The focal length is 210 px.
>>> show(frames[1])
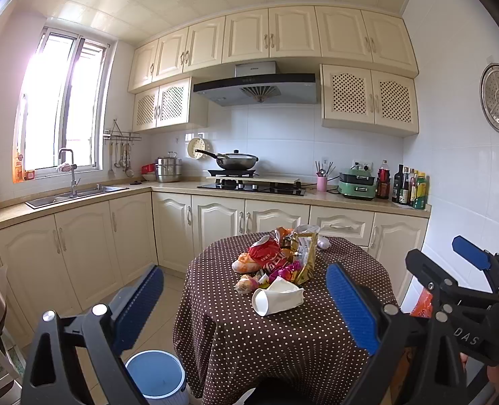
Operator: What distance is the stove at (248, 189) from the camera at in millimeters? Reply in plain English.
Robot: It's roughly 1382mm from the lens.
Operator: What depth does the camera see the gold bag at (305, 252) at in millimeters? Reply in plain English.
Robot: Maybe 485mm.
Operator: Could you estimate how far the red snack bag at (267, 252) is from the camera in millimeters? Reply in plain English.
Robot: Roughly 514mm from the viewpoint.
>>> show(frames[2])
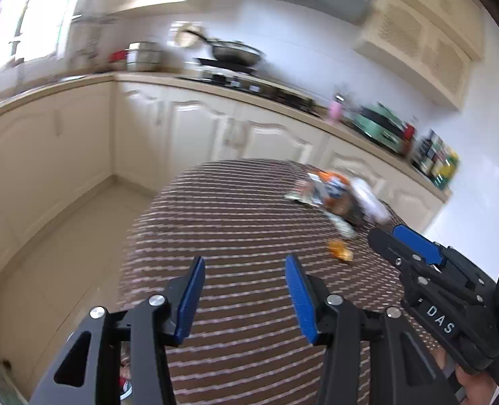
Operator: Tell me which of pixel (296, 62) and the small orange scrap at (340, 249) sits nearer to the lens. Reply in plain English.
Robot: The small orange scrap at (340, 249) is closest.
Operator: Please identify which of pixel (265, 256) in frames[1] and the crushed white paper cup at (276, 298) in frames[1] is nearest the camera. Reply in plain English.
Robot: The crushed white paper cup at (276, 298) in frames[1] is nearer the lens.
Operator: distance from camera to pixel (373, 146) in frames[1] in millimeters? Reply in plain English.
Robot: Pixel (373, 146) in frames[1] sits about 1463mm away.
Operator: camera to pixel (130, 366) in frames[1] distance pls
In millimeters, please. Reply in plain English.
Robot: The depth is 504mm.
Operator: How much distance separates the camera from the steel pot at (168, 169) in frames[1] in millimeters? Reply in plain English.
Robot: Somewhere near 1809mm.
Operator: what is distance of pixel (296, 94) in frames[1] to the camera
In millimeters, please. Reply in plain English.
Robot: 1396mm from the camera.
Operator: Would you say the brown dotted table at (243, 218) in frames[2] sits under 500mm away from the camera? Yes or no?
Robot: yes
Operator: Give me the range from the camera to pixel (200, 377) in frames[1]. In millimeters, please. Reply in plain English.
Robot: It's roughly 428mm from the lens.
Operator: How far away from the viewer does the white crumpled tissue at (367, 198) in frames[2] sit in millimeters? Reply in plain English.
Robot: Close to 359mm.
